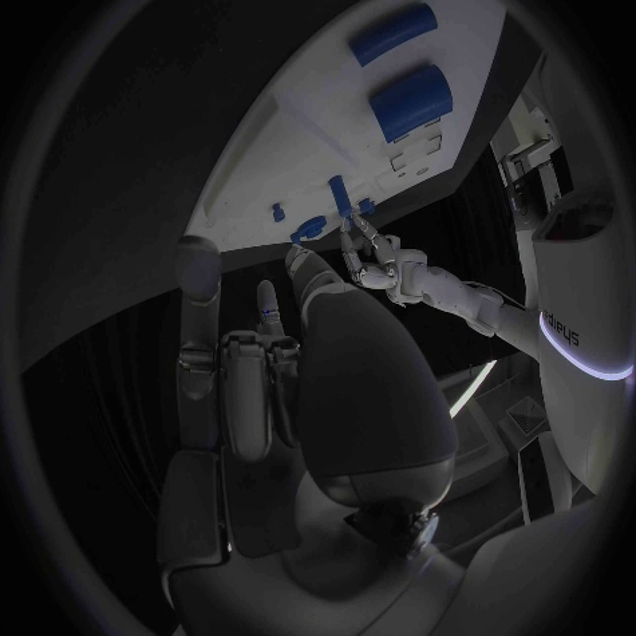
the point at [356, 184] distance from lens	24.4 cm.
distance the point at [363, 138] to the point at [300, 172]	7.4 cm.
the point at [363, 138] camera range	14.7 cm.
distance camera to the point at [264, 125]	8.2 cm.
